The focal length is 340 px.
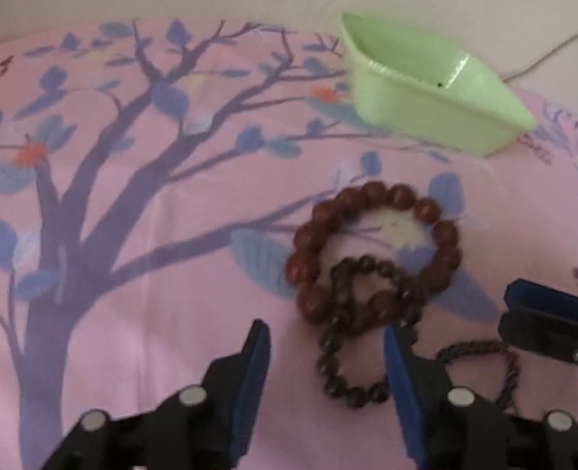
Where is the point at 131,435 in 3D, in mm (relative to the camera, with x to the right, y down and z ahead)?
(-41, 49, 69)

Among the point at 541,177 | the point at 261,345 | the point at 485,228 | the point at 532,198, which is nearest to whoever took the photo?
the point at 261,345

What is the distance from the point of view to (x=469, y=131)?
0.760ft

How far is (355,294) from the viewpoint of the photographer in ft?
0.500

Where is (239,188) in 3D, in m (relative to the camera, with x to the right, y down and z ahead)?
(-0.026, -0.025, 0.181)

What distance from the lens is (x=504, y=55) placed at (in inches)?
13.84

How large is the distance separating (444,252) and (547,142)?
0.341 m

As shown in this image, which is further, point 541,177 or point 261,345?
point 541,177

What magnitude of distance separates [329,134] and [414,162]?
0.064 metres

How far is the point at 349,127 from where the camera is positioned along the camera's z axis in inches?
9.34

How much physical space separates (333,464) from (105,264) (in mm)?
128

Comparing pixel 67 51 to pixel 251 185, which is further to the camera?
pixel 67 51

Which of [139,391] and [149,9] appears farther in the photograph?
[149,9]

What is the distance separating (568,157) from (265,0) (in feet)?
1.417

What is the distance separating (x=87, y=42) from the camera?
269 millimetres

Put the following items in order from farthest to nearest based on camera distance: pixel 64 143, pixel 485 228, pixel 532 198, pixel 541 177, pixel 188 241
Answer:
pixel 541 177
pixel 532 198
pixel 485 228
pixel 64 143
pixel 188 241

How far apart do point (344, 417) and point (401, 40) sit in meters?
0.361

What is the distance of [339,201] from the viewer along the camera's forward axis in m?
0.171

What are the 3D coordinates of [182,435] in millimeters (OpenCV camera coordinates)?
(-25, 43, 64)

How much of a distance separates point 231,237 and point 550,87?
540 mm

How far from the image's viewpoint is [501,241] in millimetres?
199

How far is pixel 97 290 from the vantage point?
5.17 inches

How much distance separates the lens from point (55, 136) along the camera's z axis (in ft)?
0.592
